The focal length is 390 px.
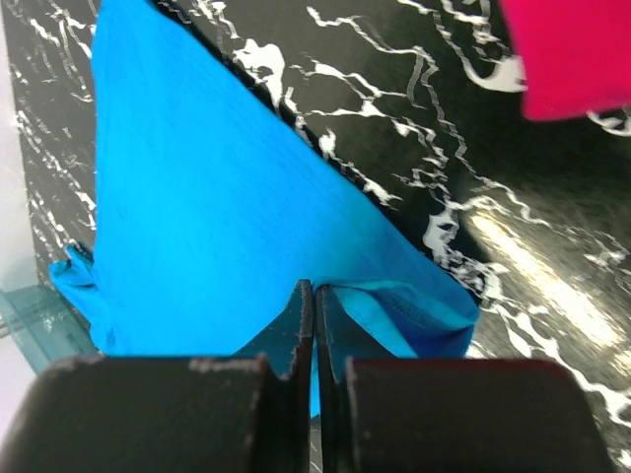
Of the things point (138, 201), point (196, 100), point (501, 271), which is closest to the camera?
point (501, 271)

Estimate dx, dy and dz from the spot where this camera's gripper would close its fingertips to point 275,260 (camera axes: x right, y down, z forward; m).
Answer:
(-0.031, -0.005, 0.135)

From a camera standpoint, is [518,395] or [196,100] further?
[196,100]

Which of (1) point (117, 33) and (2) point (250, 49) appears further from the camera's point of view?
(1) point (117, 33)

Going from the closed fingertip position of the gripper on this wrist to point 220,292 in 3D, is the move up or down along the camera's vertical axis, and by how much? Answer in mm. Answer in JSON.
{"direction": "down", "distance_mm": 27}

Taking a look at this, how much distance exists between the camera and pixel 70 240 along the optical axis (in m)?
0.581

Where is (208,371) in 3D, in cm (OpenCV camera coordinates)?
(-1.0, 1.1, 3.4)

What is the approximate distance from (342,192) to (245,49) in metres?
0.103

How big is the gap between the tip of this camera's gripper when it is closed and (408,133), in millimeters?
91

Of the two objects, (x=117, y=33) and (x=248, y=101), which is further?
(x=117, y=33)

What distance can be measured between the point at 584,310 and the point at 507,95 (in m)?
0.098

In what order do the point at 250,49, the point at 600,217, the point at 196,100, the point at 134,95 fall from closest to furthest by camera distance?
the point at 600,217 < the point at 250,49 < the point at 196,100 < the point at 134,95

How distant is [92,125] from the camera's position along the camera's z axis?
0.390m

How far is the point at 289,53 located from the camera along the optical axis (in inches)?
8.23

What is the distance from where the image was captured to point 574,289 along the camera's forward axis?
16.5 cm

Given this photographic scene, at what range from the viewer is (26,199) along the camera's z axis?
0.639m

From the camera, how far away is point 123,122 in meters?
0.341

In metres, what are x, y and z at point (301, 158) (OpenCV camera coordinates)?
(-0.011, -0.049, 0.229)

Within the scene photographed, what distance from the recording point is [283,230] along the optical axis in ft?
0.871

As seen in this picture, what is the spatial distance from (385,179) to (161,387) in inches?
7.17

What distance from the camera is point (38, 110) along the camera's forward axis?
46.2 centimetres

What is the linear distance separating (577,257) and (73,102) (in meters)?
0.458

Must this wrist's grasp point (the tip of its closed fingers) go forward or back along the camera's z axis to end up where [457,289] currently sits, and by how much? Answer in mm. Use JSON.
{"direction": "forward", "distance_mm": 49}

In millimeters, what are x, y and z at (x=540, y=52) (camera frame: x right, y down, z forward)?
(57, -48, 98)

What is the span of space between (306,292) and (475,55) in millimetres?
117

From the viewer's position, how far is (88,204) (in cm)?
47.8

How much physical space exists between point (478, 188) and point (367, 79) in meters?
0.075
